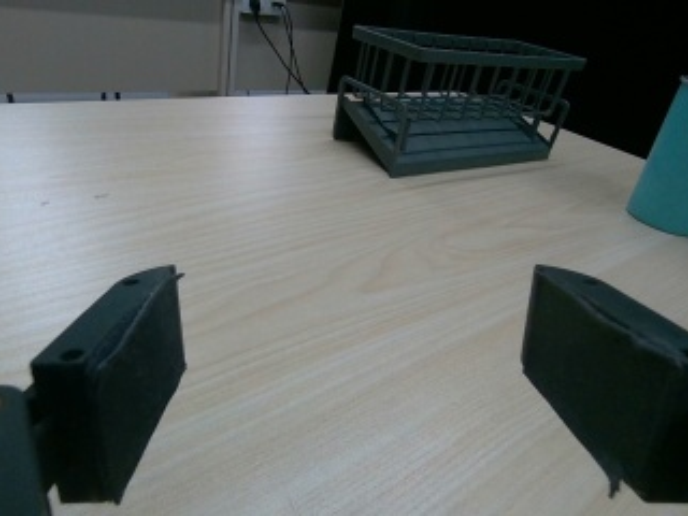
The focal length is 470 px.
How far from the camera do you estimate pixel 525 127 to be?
53.4 centimetres

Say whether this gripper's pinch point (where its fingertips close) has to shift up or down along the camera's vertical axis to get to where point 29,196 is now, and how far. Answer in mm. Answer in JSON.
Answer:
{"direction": "up", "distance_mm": 46}

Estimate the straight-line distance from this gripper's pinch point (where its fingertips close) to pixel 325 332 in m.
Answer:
0.117

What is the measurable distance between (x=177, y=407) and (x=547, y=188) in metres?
0.414

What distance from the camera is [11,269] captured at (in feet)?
0.717

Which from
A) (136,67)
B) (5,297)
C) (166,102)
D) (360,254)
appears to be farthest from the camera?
(136,67)

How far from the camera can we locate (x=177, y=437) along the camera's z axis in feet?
0.535

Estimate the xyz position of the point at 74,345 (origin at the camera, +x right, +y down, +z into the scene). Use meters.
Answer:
(-0.040, 0.013, 0.066)

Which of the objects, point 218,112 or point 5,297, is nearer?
point 5,297

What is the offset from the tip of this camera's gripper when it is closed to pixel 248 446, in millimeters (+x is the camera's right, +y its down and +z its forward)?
(-37, 60, 52)

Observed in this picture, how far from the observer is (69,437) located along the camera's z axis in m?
0.064

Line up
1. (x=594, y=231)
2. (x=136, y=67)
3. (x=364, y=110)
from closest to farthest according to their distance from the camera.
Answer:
(x=594, y=231) → (x=364, y=110) → (x=136, y=67)

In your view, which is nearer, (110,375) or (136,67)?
(110,375)

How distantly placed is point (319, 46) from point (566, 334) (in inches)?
76.62

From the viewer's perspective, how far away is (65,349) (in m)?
0.065

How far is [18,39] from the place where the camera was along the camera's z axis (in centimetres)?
130.0

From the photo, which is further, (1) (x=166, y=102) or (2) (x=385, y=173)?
(1) (x=166, y=102)

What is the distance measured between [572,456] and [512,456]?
0.027 m

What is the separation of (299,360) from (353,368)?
0.024 m

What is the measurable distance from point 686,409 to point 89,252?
0.254m

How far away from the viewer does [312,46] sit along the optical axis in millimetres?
1820

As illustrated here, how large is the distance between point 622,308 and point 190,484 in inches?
5.34

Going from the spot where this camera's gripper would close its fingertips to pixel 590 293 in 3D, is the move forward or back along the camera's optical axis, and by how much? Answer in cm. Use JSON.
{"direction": "back", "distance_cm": 2.5}

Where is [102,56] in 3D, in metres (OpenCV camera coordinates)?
(-0.774, -0.643, 1.440)

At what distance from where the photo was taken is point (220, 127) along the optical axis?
1.453ft

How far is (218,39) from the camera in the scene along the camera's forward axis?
1.608 meters

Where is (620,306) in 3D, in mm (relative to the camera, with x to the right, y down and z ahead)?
(48, 8, 84)
